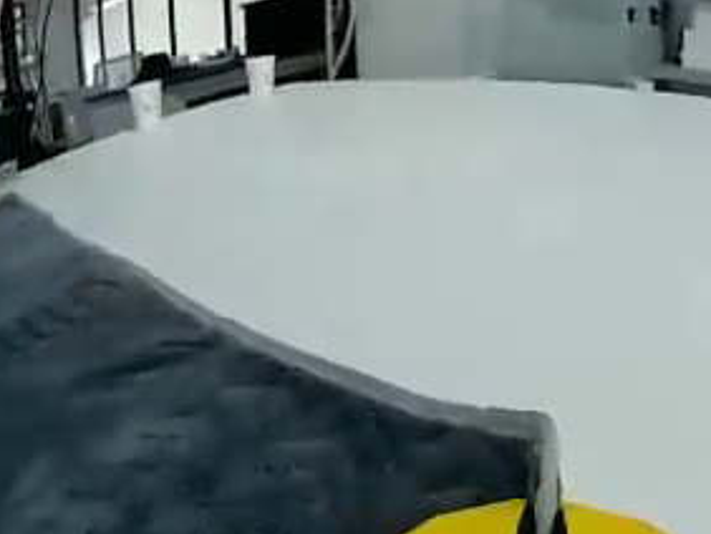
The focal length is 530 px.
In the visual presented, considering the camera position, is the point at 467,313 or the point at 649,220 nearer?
the point at 467,313

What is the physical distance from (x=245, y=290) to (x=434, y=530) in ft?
0.665

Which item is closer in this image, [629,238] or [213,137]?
[629,238]

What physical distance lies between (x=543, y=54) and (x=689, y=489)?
268.8 cm

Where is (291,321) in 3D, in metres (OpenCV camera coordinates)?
(-0.030, 0.024, 0.243)

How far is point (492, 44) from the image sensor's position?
7.993 ft

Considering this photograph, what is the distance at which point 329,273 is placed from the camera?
28.3 centimetres

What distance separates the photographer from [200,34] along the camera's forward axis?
4695 millimetres

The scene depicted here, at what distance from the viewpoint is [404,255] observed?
28.9 cm

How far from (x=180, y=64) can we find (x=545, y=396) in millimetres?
3260

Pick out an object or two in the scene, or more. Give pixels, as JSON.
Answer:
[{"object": "towel", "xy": [69, 489]}]

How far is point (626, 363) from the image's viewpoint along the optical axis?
0.578 feet

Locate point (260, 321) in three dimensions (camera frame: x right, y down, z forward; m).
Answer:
(-0.045, 0.025, 0.248)

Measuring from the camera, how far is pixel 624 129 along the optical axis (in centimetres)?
52.3

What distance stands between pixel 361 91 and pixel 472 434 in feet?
3.049

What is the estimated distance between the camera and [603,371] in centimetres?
17.6

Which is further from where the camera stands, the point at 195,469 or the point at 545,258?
the point at 545,258

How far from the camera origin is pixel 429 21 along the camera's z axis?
2.533 m
